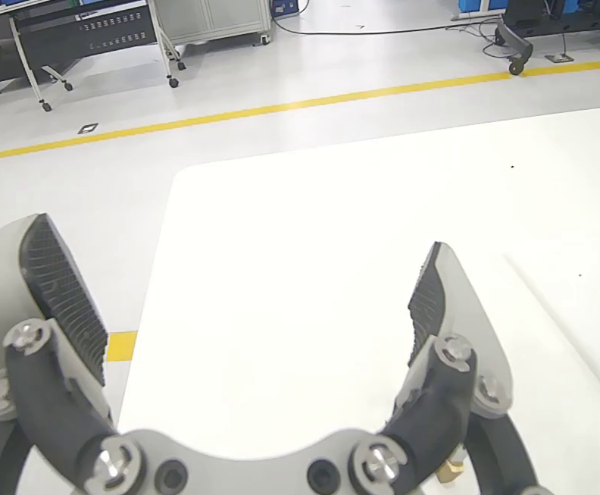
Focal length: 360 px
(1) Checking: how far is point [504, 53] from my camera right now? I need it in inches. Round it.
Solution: 89 inches.
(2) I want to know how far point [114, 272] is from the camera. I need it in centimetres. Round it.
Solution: 132 centimetres.
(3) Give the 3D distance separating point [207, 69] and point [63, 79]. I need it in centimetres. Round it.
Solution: 123 centimetres.
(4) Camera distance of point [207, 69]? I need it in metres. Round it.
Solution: 2.60 metres.
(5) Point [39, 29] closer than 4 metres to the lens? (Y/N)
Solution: Y.
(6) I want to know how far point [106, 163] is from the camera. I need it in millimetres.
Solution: 1837 millimetres.
